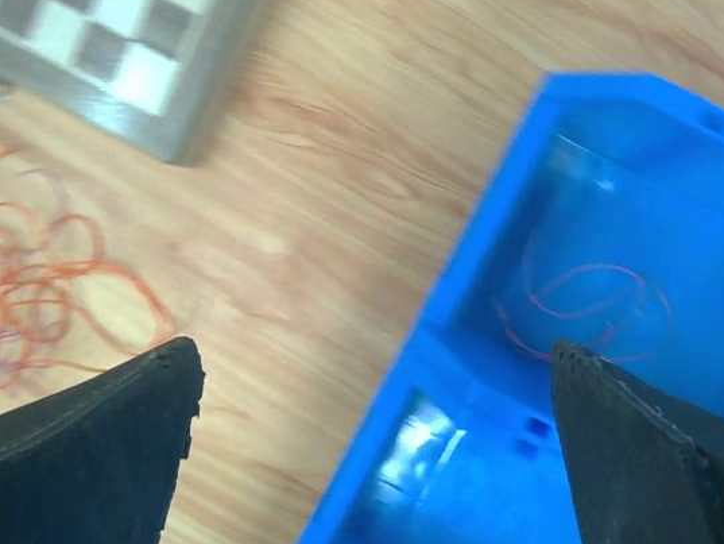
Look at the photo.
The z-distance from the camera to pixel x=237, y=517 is 38 cm.
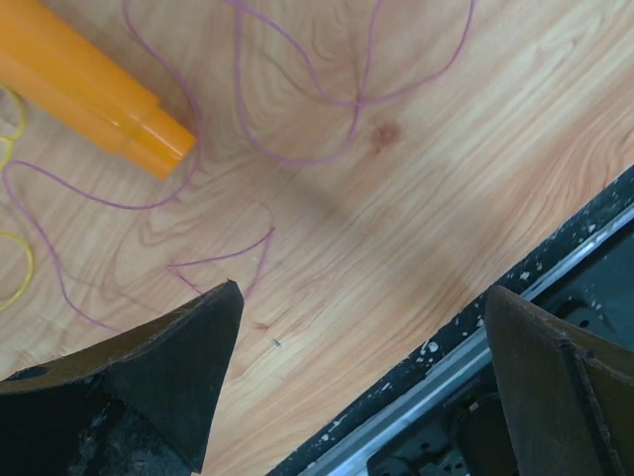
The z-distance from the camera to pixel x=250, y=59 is 19 cm.
